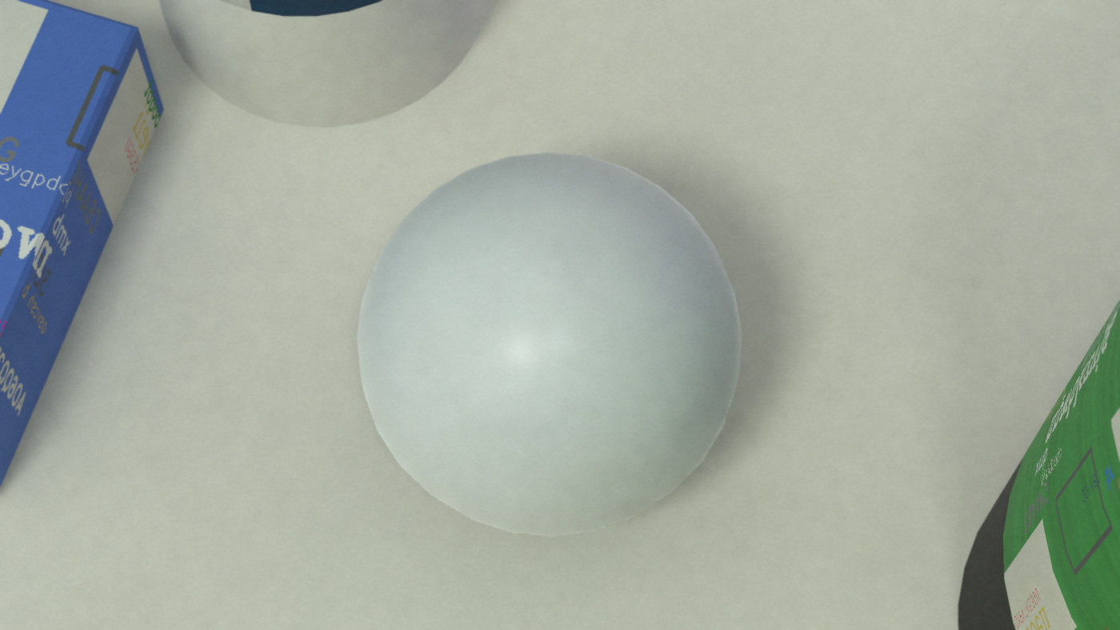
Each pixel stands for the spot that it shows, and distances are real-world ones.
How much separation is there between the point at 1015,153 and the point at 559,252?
11.1cm

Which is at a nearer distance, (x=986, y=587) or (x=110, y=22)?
(x=986, y=587)

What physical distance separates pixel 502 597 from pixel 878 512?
64 millimetres

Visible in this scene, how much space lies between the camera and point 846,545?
15.28 inches

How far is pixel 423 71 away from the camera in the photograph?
41.0cm

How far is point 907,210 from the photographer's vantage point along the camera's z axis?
41.1cm

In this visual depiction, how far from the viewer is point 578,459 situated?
0.344 m

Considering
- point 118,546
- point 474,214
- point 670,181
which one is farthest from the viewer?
point 670,181

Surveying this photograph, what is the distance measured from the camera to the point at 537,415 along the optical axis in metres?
0.340

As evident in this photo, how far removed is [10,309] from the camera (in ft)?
1.209

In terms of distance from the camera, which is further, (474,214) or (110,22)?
(110,22)

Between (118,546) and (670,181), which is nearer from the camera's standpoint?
(118,546)

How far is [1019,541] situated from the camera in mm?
335

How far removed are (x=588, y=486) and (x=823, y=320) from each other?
73 millimetres

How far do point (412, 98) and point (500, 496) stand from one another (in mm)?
94

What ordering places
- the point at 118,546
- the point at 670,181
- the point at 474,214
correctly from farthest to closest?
the point at 670,181
the point at 118,546
the point at 474,214

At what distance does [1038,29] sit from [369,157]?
12.3 cm

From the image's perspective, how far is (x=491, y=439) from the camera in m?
0.343

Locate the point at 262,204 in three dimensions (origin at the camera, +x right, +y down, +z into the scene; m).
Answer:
(-0.052, -0.019, 0.410)

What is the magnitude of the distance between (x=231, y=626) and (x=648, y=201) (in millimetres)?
99

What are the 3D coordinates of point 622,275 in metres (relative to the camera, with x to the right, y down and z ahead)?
(0.009, -0.006, 0.343)

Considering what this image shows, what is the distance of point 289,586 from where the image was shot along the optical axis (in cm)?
38.4

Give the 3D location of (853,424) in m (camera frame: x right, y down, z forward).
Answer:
(0.049, 0.018, 0.396)
